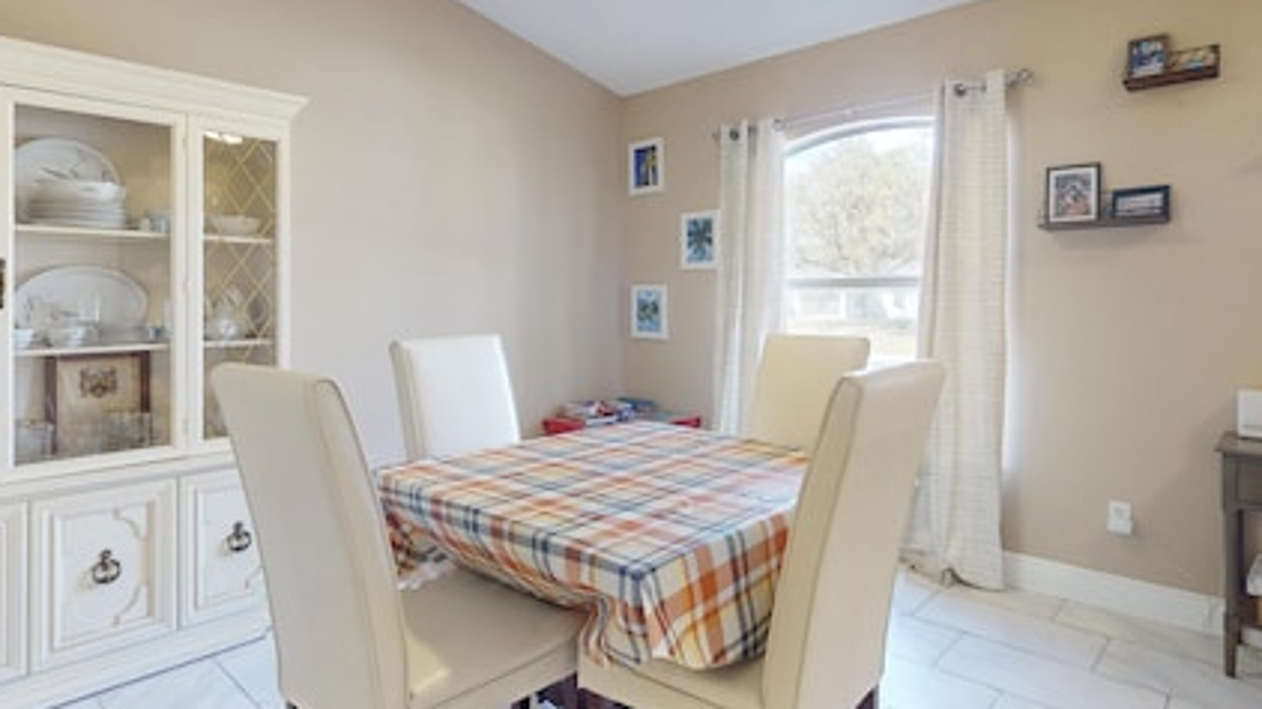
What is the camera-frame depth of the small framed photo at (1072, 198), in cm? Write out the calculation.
Edges: (1072, 164), (1072, 224)
Actual span across the view ~ 23.1 cm
Span in the image = 224 - 164 = 60 px
Focal length ~ 760 px
Distance = focal length * actual span / span in the image = 760 * 23.1 / 60 = 292.6 cm
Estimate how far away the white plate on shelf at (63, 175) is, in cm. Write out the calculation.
Edges: (15, 192), (125, 192)
Actual span across the view ~ 35.2 cm
Span in the image = 125 - 15 = 110 px
Distance = focal length * actual span / span in the image = 760 * 35.2 / 110 = 243.2 cm
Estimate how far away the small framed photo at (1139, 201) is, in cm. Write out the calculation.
Edges: (1109, 203), (1170, 201)
Actual span across the view ~ 22.1 cm
Span in the image = sqrt((1170 - 1109)**2 + (203 - 201)**2) = 61 px
Distance = focal length * actual span / span in the image = 760 * 22.1 / 61 = 275.3 cm
